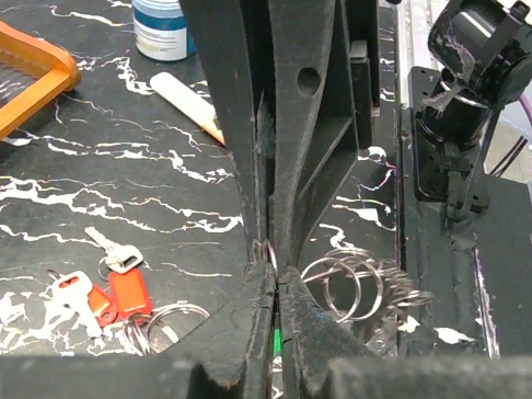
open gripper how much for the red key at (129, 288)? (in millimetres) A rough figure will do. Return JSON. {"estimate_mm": 24}
